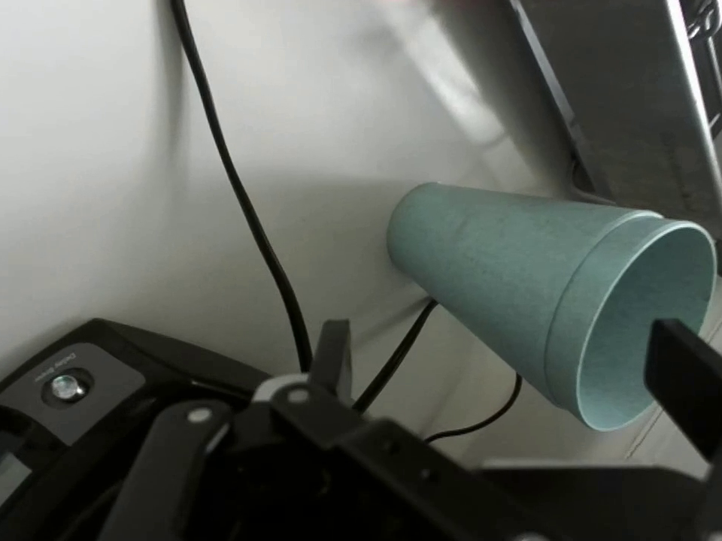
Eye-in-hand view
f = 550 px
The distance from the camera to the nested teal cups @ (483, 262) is 235 mm.
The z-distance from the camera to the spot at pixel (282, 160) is 264 mm.
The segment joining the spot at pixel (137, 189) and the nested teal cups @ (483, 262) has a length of 148 mm.
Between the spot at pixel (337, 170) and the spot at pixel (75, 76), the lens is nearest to the spot at pixel (75, 76).
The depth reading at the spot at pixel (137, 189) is 235 mm.
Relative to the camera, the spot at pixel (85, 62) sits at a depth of 210 mm.
